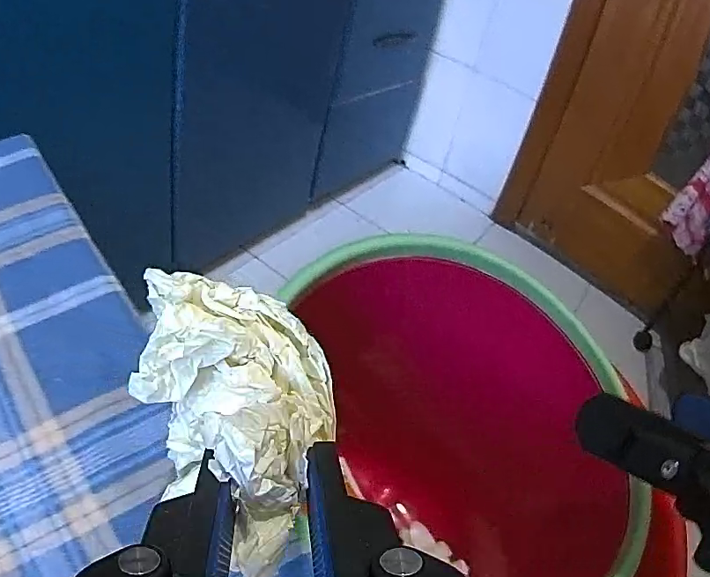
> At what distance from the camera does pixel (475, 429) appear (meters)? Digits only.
0.418
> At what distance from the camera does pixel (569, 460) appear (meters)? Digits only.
0.343
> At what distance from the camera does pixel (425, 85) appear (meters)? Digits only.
1.314
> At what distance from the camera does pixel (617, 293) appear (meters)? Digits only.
1.274
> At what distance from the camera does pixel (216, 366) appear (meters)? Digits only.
0.120
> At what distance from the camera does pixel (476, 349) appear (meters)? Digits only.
0.384
